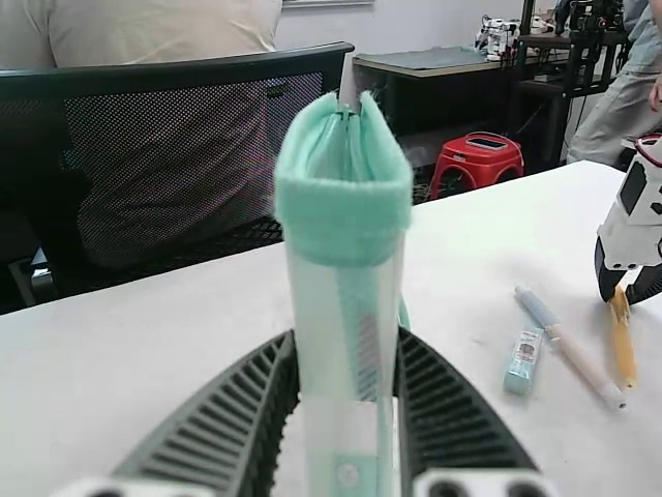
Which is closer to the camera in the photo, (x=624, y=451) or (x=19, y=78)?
(x=624, y=451)

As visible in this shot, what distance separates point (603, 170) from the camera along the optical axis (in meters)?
0.694

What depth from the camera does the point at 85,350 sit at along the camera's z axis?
0.409 meters

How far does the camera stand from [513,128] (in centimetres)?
245.1

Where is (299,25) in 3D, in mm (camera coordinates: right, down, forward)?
(-170, -1137, 2393)

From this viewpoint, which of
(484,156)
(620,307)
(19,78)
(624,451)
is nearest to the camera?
(624,451)

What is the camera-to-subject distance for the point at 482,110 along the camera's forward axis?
9.429ft

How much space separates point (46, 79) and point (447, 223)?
52.3cm

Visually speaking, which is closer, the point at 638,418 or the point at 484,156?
the point at 638,418

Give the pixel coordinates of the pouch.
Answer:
(341, 206)

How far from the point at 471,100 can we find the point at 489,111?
18.2cm

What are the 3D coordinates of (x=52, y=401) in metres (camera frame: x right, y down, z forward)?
(-0.214, 0.116, 0.357)

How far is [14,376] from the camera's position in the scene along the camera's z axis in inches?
15.19

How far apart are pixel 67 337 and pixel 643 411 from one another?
460 millimetres

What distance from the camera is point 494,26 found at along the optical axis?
2417 mm

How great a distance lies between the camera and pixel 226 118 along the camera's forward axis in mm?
715

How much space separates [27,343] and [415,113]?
8.267 ft

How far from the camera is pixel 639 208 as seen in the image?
1.058 feet
